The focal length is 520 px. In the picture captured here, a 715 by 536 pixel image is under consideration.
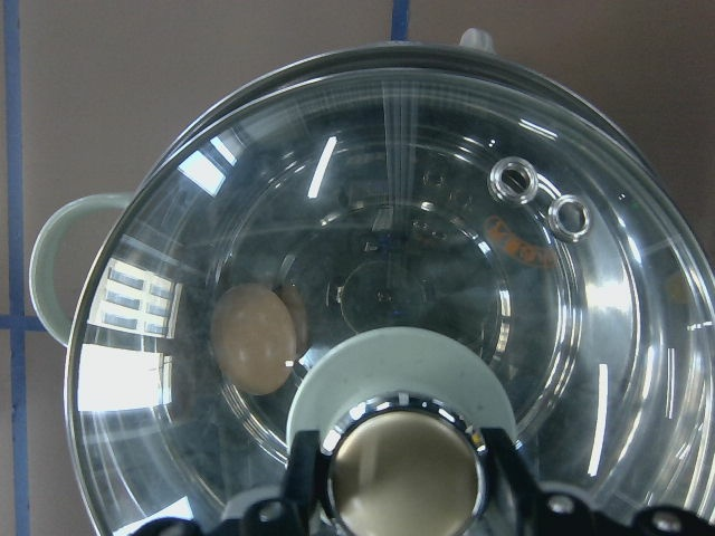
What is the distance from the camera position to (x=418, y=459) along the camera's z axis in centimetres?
13.8

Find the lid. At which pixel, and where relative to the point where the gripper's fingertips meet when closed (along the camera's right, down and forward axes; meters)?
(124, 336), offset (-0.110, -0.030, 0.054)

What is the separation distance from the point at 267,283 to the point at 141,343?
0.251 feet

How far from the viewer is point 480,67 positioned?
7.33 inches

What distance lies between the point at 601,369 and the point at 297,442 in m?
0.167

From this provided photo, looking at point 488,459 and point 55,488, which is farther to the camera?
point 55,488

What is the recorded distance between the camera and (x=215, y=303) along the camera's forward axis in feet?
0.857

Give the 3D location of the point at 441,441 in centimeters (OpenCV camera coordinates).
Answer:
(2.1, 4.7, 13.8)

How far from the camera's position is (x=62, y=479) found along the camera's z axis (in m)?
0.348

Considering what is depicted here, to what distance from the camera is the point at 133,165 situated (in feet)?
1.068

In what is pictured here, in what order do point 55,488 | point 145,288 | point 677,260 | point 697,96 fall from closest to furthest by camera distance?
1. point 677,260
2. point 145,288
3. point 697,96
4. point 55,488

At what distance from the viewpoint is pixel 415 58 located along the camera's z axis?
185 millimetres

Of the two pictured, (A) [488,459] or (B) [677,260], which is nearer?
(A) [488,459]

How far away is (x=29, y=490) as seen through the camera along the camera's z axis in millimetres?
350

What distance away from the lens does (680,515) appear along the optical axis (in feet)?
0.333

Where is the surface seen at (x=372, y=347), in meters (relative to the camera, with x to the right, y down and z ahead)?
(0.003, 0.026, 0.163)

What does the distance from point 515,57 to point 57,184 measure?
0.977ft

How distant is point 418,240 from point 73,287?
22.7 cm
